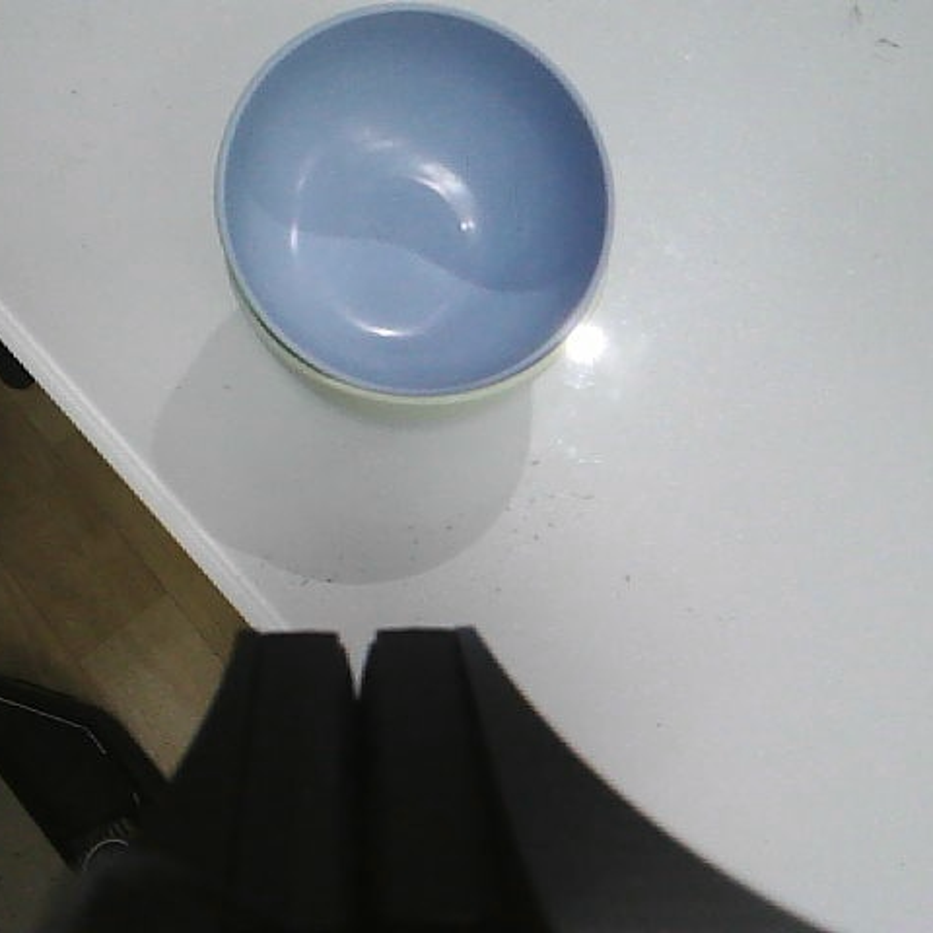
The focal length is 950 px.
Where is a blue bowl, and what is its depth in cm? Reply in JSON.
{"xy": [413, 179], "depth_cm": 37.7}
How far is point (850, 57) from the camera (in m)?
0.447
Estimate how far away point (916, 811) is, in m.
0.316
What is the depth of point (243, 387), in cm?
37.9
